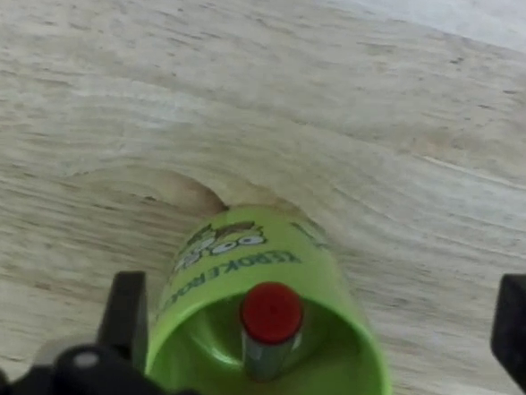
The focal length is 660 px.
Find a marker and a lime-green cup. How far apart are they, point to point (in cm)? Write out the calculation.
Marker: at (267, 312), depth ≈ 18.8 cm
Lime-green cup: at (259, 244), depth ≈ 24.4 cm
Offset in the image plane ≈ 1.7 cm
Depth offset = 24.4 − 18.8 = 5.6 cm
Distance = √(offset in the image plane² + depth offset²) = √(1.7² + 5.6²) = 5.9 cm
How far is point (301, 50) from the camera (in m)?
0.28
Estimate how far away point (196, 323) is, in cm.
30.3
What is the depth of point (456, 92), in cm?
28.0
